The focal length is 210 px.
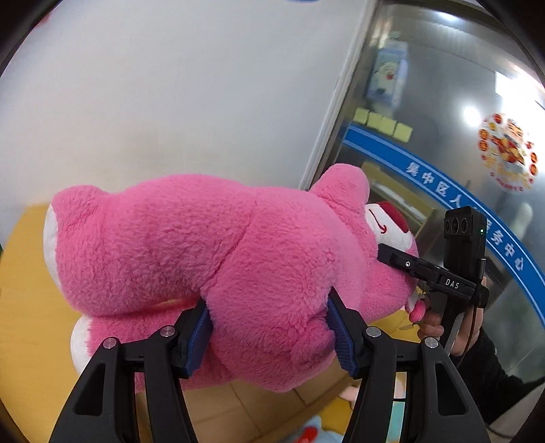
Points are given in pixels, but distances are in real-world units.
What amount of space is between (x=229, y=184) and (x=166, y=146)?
2.190 feet

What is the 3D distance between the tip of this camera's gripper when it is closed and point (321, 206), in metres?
0.062

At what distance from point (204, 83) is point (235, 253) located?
0.706m

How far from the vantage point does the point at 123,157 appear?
0.555m

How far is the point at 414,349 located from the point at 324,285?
0.058 metres

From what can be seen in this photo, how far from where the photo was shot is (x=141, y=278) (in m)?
0.094

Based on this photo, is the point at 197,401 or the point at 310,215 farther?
the point at 197,401

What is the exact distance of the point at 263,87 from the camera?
654 mm

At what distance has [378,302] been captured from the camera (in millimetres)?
184

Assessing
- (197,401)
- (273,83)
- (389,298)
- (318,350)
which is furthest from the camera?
(273,83)

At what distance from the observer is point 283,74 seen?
652 millimetres

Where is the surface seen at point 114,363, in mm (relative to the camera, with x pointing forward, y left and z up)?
(49, 55, -46)

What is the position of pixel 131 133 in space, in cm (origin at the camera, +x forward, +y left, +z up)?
(52.3, 44.9, 33.0)

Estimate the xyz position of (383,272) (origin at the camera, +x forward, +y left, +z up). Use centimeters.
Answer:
(19.1, -11.7, -3.9)

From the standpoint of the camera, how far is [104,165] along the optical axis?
0.524m

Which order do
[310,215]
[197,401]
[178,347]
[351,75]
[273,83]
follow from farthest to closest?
1. [351,75]
2. [273,83]
3. [197,401]
4. [310,215]
5. [178,347]

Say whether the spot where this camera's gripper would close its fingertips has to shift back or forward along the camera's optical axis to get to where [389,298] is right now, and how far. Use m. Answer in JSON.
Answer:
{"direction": "forward", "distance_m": 0.059}

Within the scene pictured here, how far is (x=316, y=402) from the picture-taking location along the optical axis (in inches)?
11.33

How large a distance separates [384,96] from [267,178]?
2.383 ft

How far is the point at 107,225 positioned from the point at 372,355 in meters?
0.135

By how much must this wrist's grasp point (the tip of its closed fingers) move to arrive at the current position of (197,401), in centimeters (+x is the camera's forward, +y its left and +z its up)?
(11.5, 11.6, -23.6)

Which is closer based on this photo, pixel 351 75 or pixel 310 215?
pixel 310 215

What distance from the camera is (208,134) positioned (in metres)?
0.683

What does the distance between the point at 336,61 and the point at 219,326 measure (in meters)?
1.097

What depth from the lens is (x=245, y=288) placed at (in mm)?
97

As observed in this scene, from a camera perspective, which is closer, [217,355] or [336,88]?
[217,355]

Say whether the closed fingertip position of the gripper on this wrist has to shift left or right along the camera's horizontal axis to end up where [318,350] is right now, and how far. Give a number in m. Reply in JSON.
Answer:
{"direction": "right", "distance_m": 0.025}
